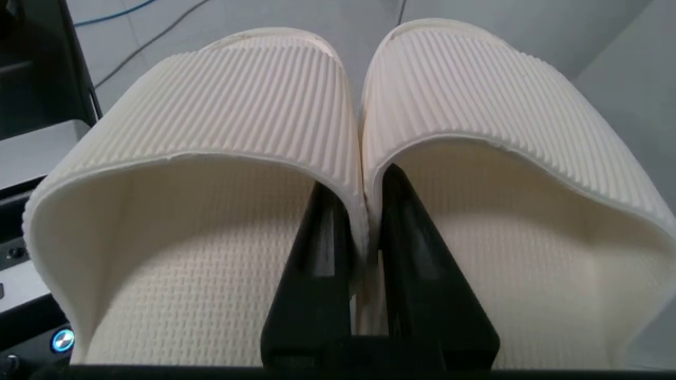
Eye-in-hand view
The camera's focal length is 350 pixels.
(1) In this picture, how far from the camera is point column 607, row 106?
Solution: 28.4 cm
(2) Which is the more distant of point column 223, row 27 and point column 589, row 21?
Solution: point column 223, row 27
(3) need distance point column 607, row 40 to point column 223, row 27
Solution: 87.1 cm
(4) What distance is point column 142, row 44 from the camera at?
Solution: 89.8 cm
